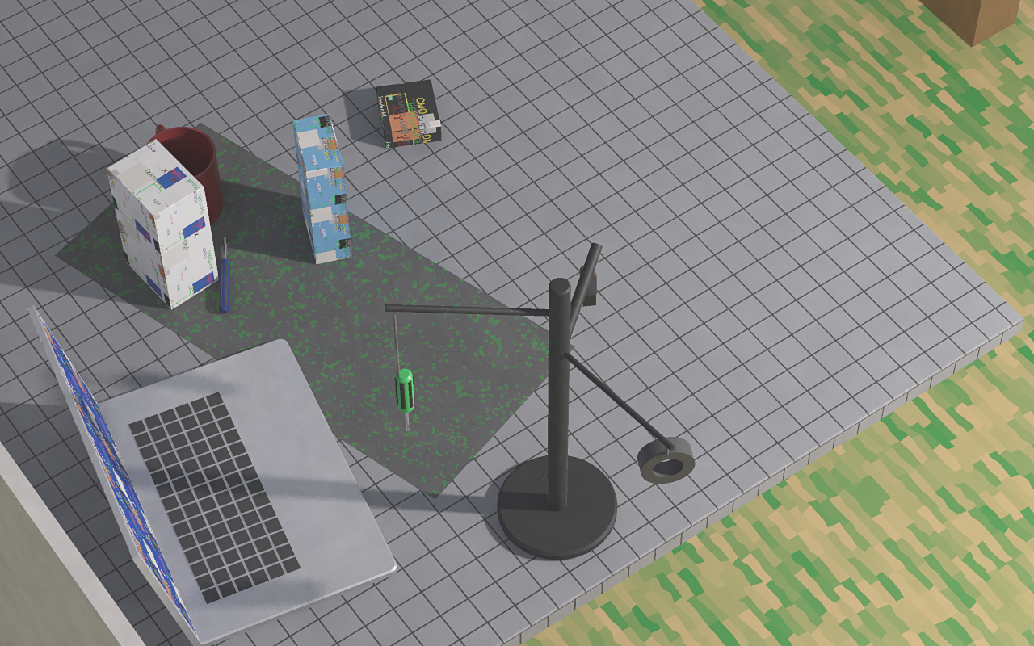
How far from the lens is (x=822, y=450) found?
295.5 centimetres

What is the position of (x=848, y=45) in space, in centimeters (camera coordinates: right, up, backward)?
(59.6, 49.9, -458.4)

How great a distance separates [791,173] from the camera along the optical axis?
10.457 ft

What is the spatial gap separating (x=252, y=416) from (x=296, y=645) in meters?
0.30

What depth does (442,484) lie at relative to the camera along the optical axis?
114.62 inches

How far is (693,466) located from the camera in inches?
102.17

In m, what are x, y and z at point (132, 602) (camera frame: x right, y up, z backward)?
(-0.426, -0.310, -2.821)

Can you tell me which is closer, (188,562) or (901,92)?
(188,562)

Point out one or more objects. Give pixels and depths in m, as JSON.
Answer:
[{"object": "box", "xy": [163, 224], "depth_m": 2.943}]

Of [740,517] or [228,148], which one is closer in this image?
[228,148]

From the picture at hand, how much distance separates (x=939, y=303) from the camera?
3064 mm

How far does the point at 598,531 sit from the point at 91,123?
34.91 inches

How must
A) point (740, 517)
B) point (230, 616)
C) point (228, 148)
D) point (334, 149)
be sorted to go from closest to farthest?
1. point (230, 616)
2. point (334, 149)
3. point (228, 148)
4. point (740, 517)

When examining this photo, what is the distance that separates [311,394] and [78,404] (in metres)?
0.33

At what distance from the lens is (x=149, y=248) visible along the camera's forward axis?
9.841ft

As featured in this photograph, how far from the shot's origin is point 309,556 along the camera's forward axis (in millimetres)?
2841

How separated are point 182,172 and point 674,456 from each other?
2.421 feet

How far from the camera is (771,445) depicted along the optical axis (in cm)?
294.2
